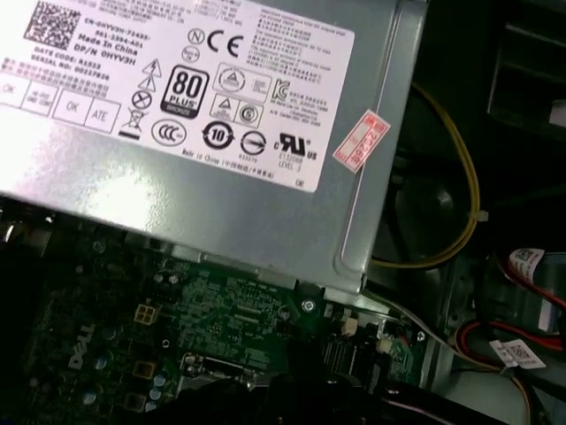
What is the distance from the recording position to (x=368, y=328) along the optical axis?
0.198m

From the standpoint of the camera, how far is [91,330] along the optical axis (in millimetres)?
202

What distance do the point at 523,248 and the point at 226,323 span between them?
0.543 feet

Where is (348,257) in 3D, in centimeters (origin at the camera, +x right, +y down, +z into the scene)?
(1.4, 0.9, 7.8)

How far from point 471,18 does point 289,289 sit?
0.163 meters

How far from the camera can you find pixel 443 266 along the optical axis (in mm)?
235

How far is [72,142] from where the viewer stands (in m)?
0.077

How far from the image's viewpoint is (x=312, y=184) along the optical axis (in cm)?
8.0

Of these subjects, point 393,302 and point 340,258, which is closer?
point 340,258

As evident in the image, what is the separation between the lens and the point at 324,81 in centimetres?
8.3

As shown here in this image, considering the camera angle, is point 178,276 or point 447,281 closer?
point 178,276

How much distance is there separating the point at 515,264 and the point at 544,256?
0.50 inches

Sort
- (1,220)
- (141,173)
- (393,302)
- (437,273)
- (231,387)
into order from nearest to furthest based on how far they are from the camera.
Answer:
(141,173)
(231,387)
(1,220)
(393,302)
(437,273)

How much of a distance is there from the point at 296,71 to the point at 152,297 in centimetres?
17.0

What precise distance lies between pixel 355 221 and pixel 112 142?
0.188 feet

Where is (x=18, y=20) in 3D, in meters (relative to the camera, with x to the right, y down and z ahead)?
(-0.061, -0.045, 0.080)

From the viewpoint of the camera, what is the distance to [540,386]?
0.499ft

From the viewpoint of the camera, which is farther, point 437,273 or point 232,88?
point 437,273

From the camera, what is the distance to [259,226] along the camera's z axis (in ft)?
0.255

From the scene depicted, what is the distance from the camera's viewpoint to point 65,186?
0.076 meters

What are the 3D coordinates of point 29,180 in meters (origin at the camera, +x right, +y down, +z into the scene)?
(-0.055, -0.008, 0.075)

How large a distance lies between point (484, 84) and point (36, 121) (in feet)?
0.360

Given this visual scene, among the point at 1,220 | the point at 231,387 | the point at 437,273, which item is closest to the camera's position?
the point at 231,387
